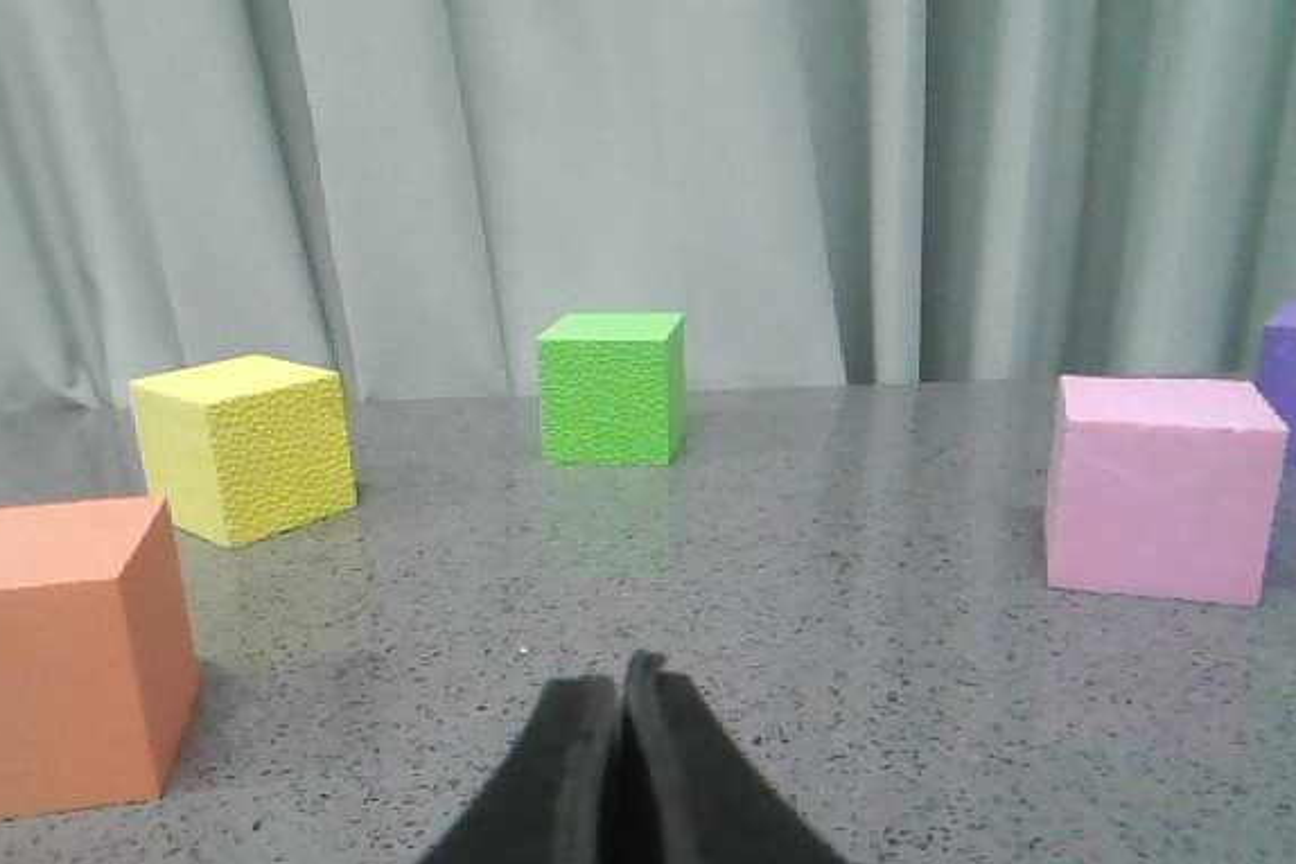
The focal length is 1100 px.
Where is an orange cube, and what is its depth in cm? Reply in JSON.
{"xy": [34, 655], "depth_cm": 26.3}
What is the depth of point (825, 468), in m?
0.51
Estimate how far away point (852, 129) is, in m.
0.62
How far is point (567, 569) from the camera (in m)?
0.41
